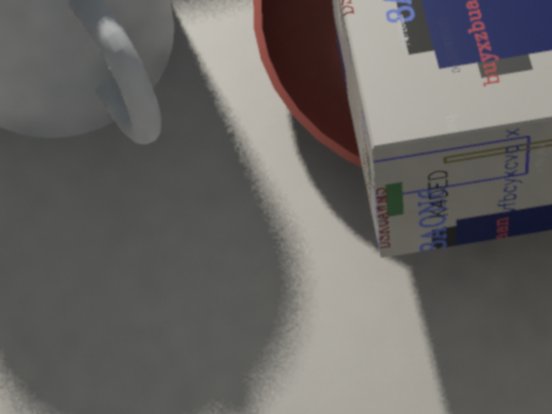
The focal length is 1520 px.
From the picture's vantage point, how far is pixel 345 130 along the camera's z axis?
1.757ft

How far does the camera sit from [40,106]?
0.532 meters

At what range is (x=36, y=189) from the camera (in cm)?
54.7

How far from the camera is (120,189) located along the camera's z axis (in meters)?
0.546

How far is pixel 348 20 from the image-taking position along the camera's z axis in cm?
46.7

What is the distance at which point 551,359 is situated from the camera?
20.32 inches

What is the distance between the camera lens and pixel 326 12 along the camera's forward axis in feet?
1.850

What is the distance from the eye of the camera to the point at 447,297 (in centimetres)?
52.6
